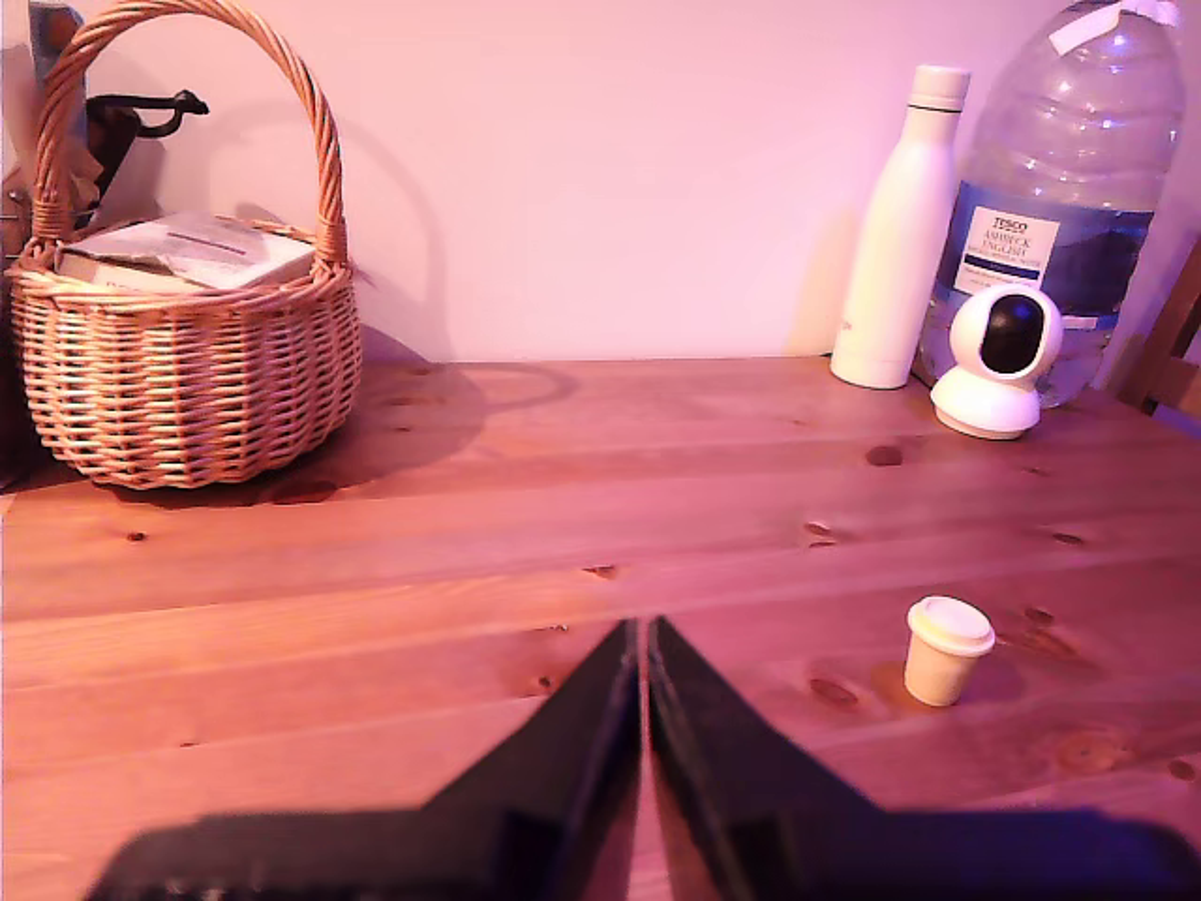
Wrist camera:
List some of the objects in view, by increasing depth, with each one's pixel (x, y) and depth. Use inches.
- small white paper cup: [950, 635], 14.6 in
- wicker basket: [122, 387], 17.3 in
- white cardboard box: [199, 250], 19.7 in
- white security camera: [1003, 338], 24.6 in
- large clear plastic bottle: [1068, 160], 24.9 in
- white bottle: [909, 211], 26.1 in

